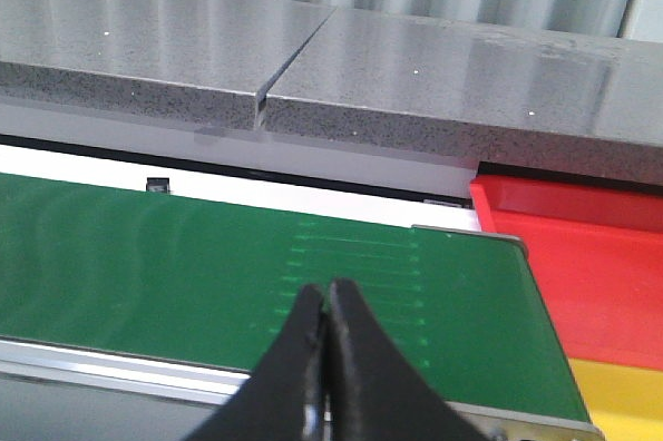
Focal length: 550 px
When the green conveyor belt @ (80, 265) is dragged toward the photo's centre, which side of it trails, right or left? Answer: left
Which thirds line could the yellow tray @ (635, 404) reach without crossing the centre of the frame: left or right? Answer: right
